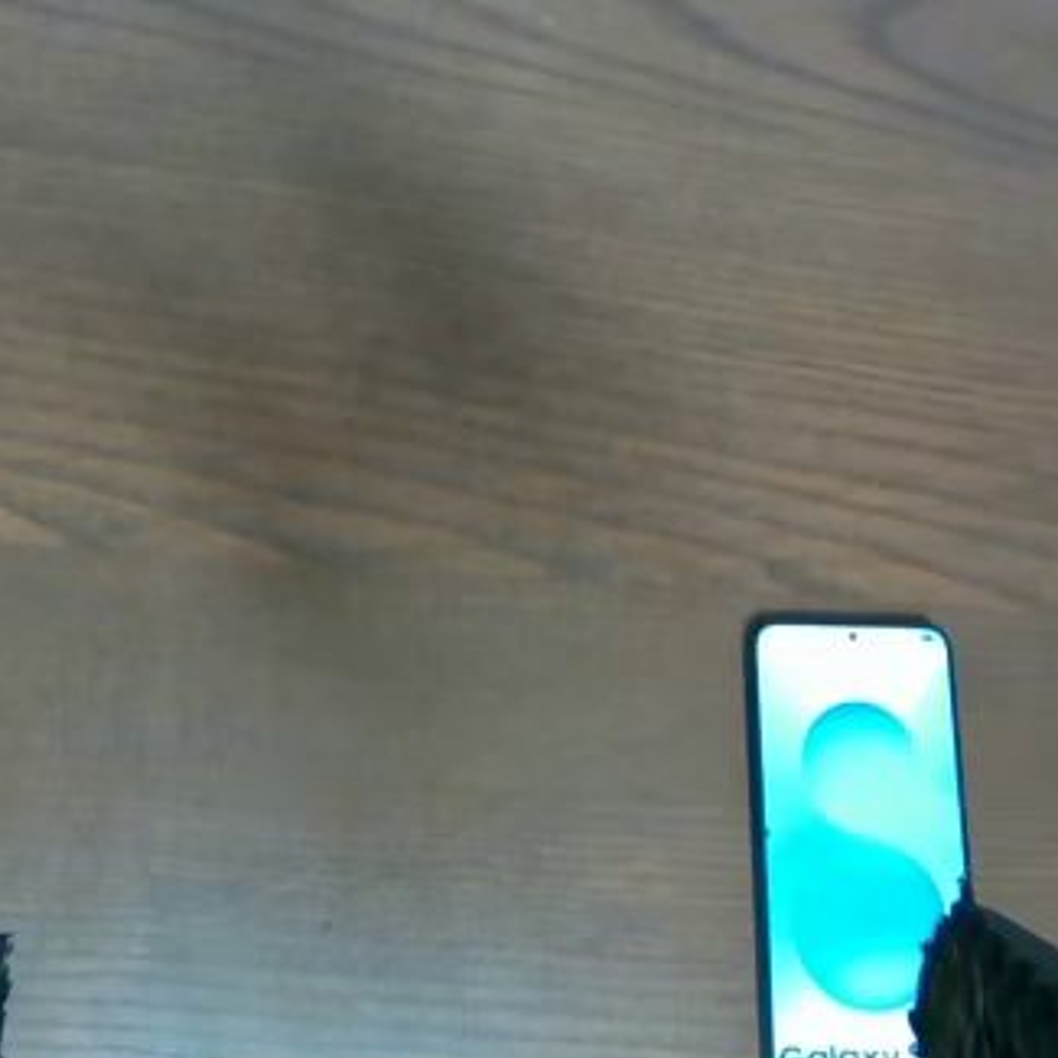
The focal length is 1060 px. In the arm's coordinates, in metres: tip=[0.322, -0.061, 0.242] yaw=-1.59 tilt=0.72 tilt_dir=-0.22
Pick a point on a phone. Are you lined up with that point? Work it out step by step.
Phone: at (848, 672)
Going straight down, the gripper lands at: (325, 879)
Error right in the image: about 0.176 m
Error up in the image: about 0.070 m
Image right, in the arm's axes = (cos(yaw), sin(yaw)) = (cos(-1.59), sin(-1.59)) = (-0.019, -1.000)
Image up, in the arm's axes = (-sin(yaw), cos(yaw)) = (1.000, -0.019)
Move = error right * image right + error up * image up = 0.176 * (-0.019, -1.000) + 0.070 * (1.000, -0.019) = (0.067, -0.177) m
New position = tip + move = (0.322, -0.061) + (0.067, -0.177) = (0.389, -0.238) m
Distance to move = sqrt(0.067^2 + (-0.177)^2) = 0.189 m
Lined up (within 0.02 m)? 0.189 >= 0.02, so no
